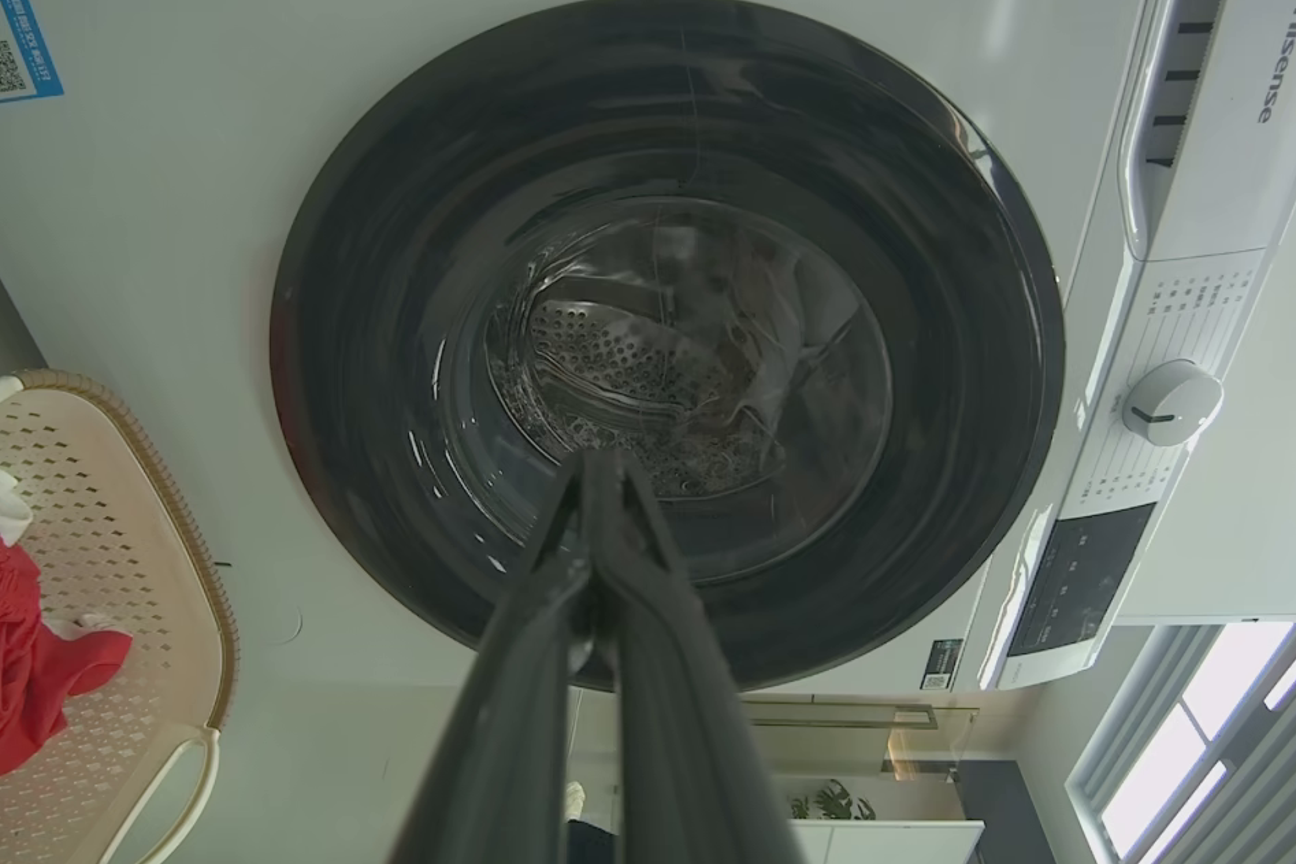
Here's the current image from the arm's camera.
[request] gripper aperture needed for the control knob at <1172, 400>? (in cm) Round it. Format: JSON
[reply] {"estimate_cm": 5}
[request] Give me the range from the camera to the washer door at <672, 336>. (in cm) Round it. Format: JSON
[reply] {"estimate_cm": 47}
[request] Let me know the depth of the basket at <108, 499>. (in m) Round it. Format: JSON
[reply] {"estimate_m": 0.44}
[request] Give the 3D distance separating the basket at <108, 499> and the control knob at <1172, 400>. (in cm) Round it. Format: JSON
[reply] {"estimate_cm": 70}
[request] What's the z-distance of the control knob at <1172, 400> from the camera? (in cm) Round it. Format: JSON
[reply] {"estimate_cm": 42}
